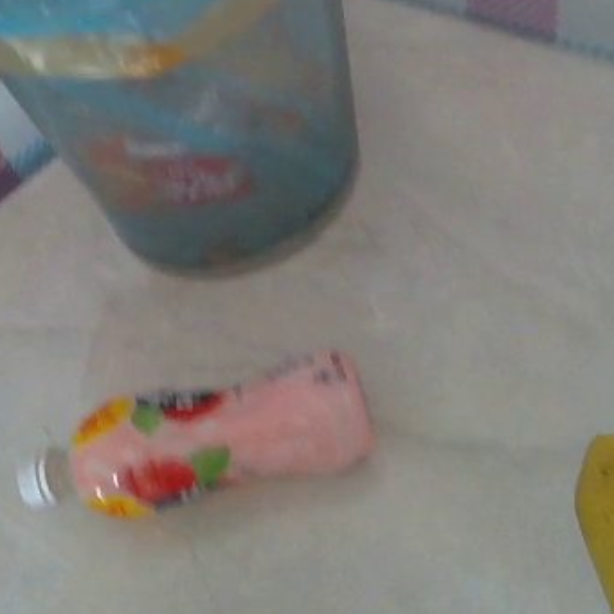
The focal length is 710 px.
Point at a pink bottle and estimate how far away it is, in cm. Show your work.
Position in the image: (146, 452)
Endpoints: (18, 482), (364, 403)
Span in pixels = √((364 − 18)² + (482 − 403)²) = 355 px
Real span ≈ 20.5 cm
Depth = focal length × real span / span in pixels = 710 × 20.5 / 355 = 41.0 cm
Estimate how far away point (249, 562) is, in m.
0.393
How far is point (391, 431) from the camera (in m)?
0.417
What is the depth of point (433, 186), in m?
0.525
